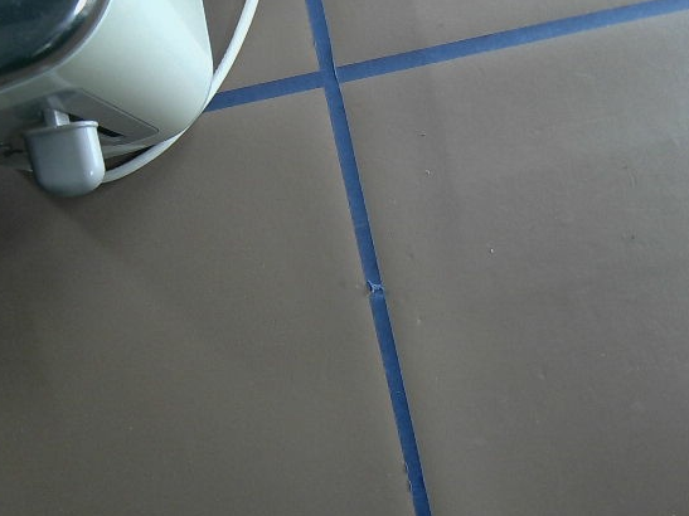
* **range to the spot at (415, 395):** 0.371 m
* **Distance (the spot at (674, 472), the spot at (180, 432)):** 0.319 m
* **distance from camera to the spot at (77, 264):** 0.363 m
